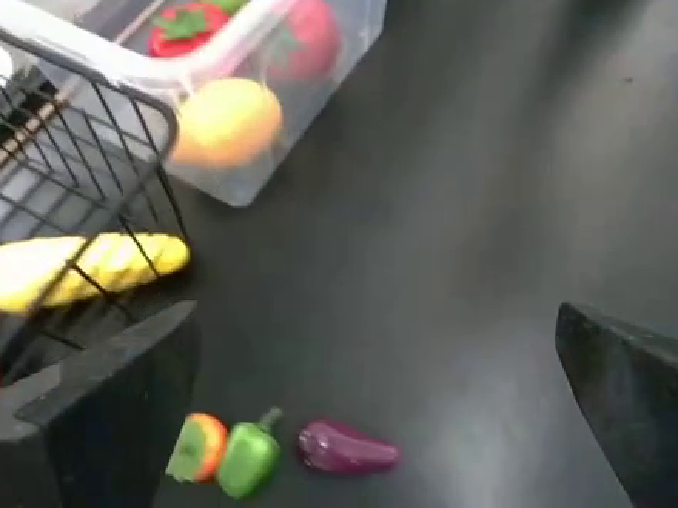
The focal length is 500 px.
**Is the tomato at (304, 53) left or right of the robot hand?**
left

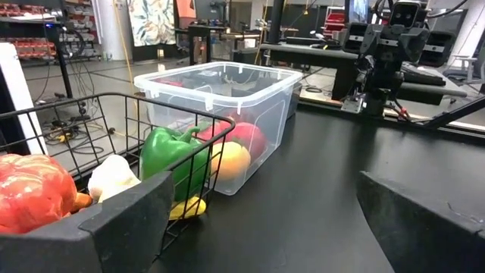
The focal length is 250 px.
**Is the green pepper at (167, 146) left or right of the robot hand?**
left

